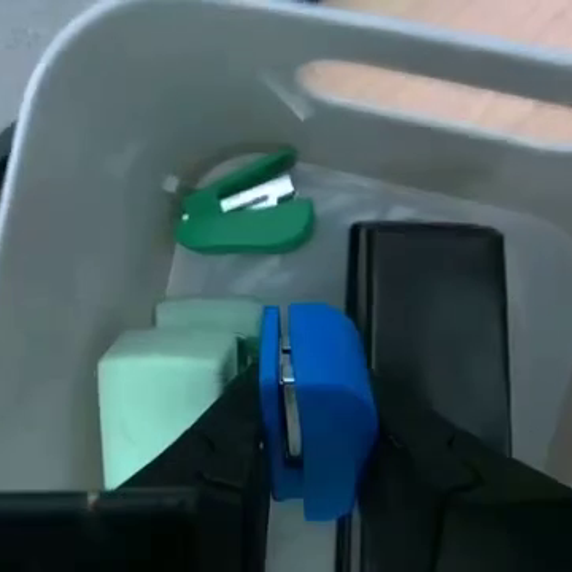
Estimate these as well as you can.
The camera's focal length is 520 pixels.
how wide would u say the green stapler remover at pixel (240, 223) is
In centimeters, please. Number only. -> 2.3
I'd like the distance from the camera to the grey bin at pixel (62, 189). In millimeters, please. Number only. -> 96
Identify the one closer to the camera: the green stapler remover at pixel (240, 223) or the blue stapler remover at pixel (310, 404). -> blue stapler remover
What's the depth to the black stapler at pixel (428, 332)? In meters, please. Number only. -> 0.107
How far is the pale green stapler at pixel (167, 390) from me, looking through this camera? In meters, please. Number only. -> 0.105
